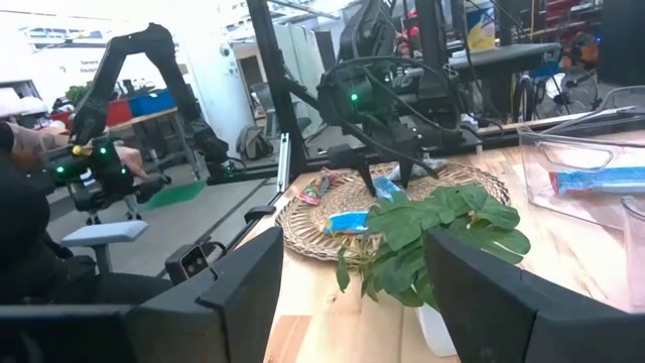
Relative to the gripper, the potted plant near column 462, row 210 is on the right.
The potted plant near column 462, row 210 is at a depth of 23.7 centimetres.
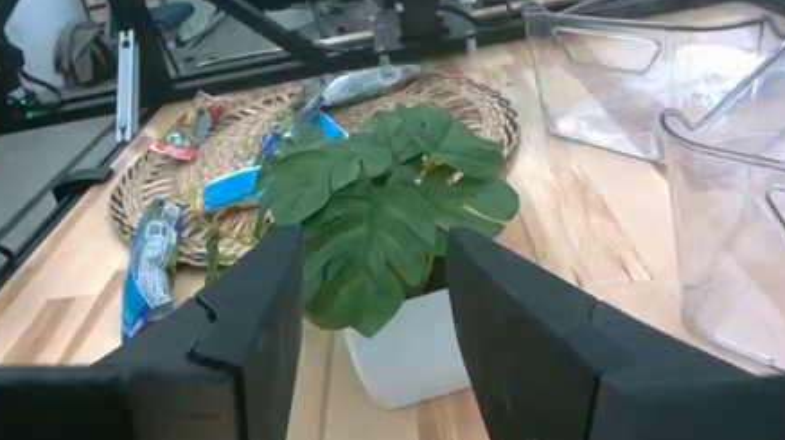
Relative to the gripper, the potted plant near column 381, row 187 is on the right.
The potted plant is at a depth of 21.6 centimetres.
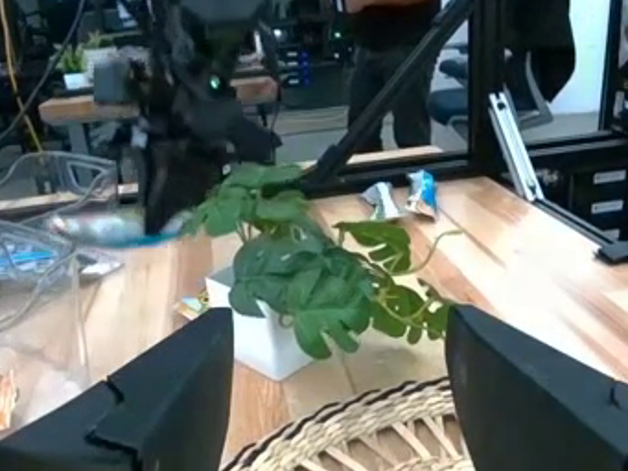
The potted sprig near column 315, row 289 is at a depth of 33.3 centimetres.
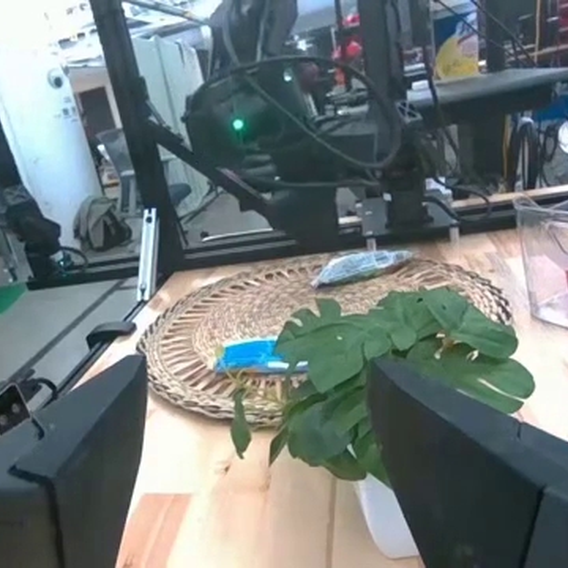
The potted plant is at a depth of 23.6 centimetres.
